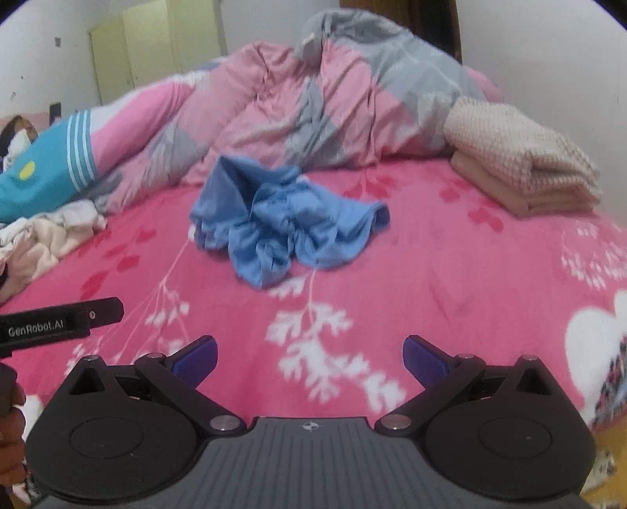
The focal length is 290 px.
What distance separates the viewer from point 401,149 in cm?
59.3

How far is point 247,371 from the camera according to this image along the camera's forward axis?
0.735 feet

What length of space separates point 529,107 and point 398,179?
129.0cm

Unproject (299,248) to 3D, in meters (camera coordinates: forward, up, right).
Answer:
(0.347, 0.023, -0.015)

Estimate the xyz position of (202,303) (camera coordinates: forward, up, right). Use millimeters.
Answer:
(303, -39, -120)

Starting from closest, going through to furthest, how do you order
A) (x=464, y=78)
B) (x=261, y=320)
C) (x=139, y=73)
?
1. (x=261, y=320)
2. (x=464, y=78)
3. (x=139, y=73)

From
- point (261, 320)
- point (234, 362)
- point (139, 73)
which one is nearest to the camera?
point (234, 362)

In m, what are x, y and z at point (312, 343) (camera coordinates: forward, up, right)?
(0.241, -0.064, 0.000)

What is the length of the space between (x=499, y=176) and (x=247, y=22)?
8.284 feet

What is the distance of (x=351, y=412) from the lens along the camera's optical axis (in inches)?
7.29

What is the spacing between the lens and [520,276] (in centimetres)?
27.0

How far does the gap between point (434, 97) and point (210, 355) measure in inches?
26.60

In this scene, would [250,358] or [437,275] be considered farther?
[437,275]

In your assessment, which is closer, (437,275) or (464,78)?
(437,275)

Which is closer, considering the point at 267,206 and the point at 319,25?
the point at 267,206

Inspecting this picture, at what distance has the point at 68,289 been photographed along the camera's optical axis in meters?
0.367

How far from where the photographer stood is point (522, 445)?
0.136 ft

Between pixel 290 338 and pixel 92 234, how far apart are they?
0.577m

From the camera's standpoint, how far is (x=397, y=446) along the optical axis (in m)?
0.051

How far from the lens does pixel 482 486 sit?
3.5cm

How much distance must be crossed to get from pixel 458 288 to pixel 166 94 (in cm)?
84.1

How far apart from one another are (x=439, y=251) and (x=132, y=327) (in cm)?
37.0

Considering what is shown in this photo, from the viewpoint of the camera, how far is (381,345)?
23.1cm
